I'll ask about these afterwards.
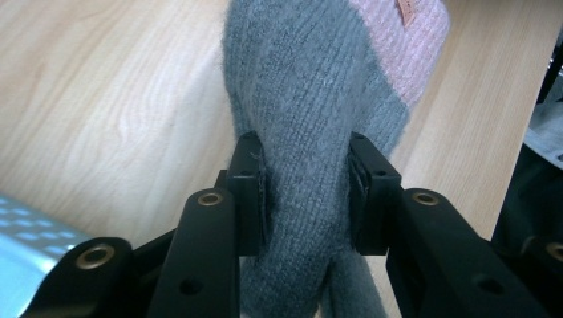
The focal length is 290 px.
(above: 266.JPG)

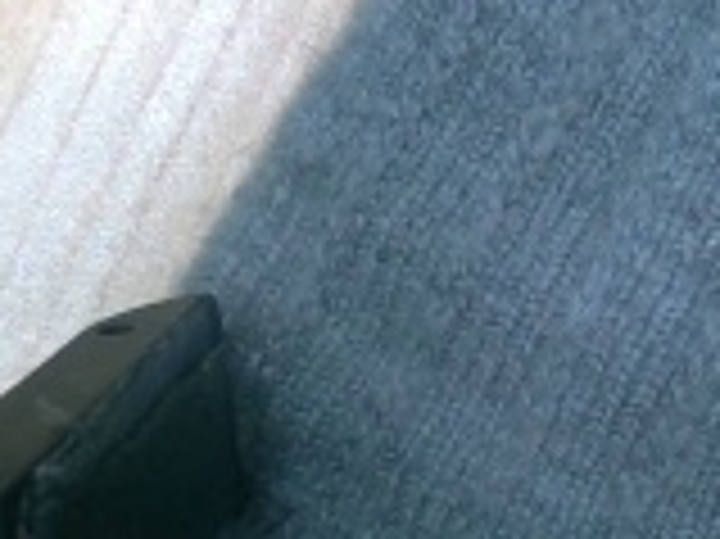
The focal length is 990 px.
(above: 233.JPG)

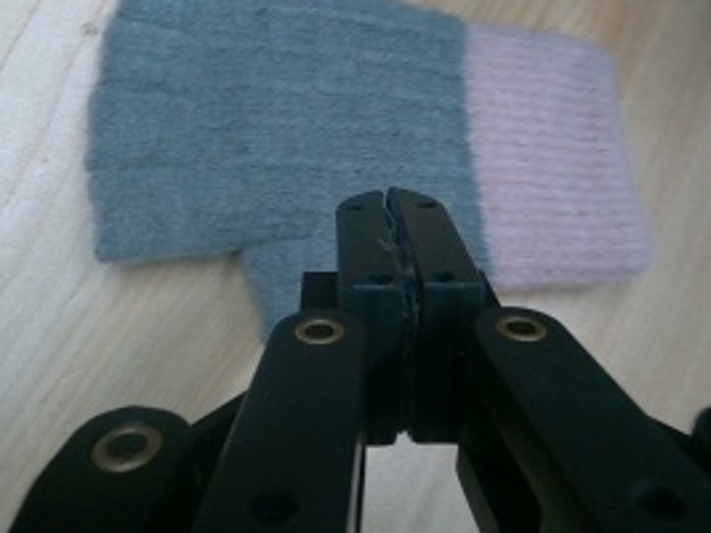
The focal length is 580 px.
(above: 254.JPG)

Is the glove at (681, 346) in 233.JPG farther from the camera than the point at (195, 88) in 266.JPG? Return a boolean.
false

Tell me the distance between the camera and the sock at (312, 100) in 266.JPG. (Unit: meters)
0.091 meters

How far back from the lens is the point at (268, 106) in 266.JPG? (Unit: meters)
0.093 meters

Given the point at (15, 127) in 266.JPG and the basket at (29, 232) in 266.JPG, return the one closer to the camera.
the basket at (29, 232) in 266.JPG

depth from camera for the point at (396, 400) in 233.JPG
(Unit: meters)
0.099 meters

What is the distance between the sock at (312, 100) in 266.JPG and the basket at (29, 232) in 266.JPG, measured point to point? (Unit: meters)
0.159 meters

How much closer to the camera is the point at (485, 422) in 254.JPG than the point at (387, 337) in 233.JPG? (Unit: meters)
0.024 meters

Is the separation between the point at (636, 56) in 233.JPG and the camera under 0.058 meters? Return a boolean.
false

